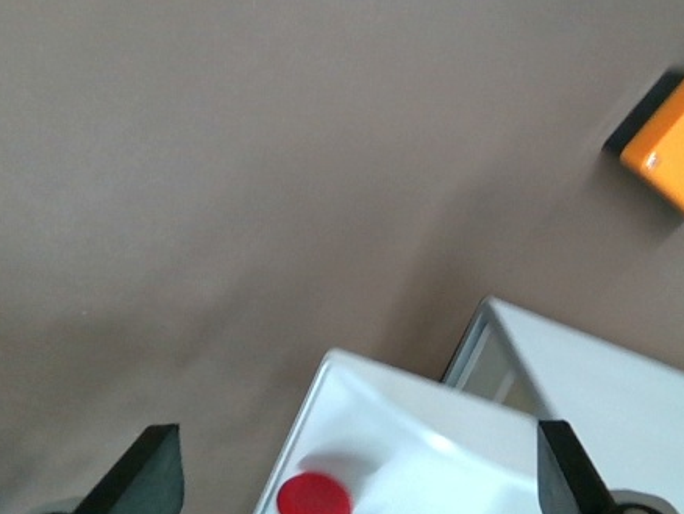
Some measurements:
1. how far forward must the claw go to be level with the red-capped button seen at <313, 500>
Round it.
~0.12 m
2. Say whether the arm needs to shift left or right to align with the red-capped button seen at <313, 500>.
left
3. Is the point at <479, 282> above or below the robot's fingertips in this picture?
above
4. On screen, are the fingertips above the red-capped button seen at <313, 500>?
yes
